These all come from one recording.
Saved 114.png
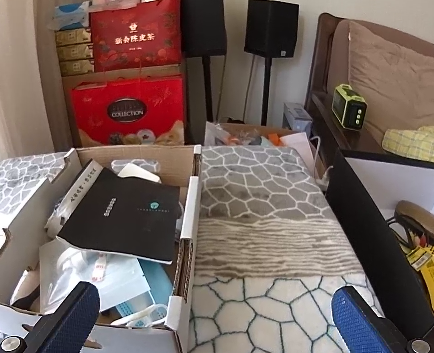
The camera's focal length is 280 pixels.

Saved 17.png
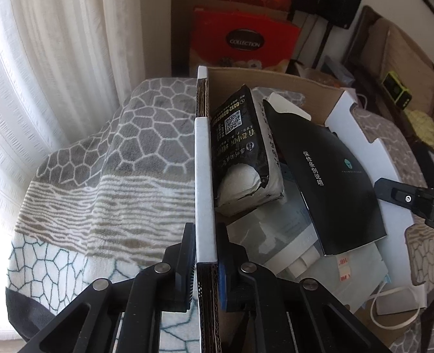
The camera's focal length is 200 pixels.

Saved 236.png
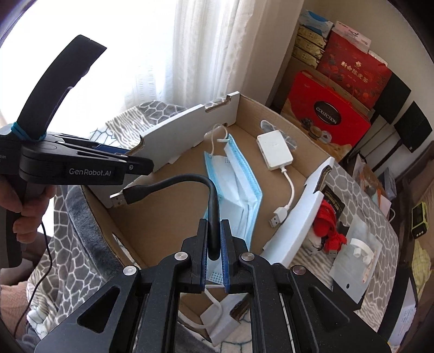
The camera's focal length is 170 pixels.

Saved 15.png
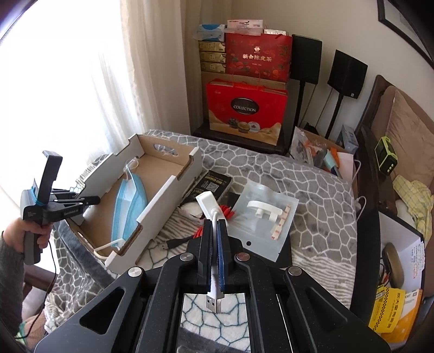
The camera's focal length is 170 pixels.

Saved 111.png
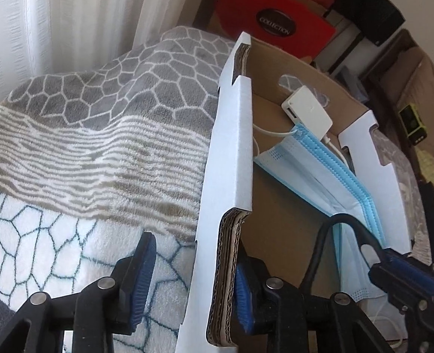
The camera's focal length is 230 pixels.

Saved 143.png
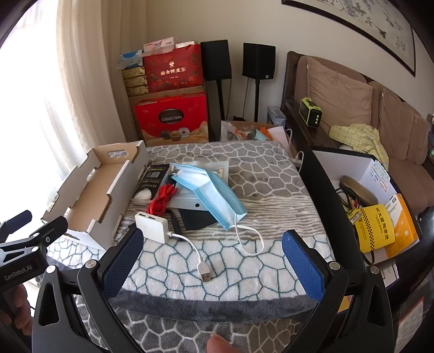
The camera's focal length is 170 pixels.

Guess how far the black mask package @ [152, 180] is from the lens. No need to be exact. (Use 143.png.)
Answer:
I'd say 31 centimeters.
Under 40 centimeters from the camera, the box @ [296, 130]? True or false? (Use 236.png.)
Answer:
true
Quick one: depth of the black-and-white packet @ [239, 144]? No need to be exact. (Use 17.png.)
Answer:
Its depth is about 14 centimeters.
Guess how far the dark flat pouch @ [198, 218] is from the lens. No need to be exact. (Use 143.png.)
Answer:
Around 27 centimeters.
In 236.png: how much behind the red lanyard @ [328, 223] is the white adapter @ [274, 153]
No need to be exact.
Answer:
Roughly 7 centimeters farther from the camera.
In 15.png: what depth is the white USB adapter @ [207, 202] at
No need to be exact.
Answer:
14 centimeters from the camera.
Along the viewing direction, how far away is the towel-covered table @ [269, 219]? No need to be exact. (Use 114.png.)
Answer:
33 centimeters, roughly.
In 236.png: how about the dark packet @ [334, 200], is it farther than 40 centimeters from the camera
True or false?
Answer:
false
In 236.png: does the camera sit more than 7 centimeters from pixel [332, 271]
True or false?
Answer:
true
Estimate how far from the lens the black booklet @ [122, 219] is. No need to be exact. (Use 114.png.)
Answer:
Roughly 26 centimeters.
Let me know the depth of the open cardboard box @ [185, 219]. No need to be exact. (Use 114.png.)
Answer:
Close to 23 centimeters.
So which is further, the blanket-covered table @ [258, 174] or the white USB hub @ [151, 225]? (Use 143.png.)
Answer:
The blanket-covered table is further away.
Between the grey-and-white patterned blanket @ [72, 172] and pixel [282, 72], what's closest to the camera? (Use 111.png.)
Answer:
The grey-and-white patterned blanket @ [72, 172], I think.
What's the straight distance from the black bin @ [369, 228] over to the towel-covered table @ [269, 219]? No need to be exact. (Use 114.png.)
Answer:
Just about 13 centimeters.
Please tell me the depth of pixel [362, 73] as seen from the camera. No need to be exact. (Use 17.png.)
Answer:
Estimated at 68 centimeters.
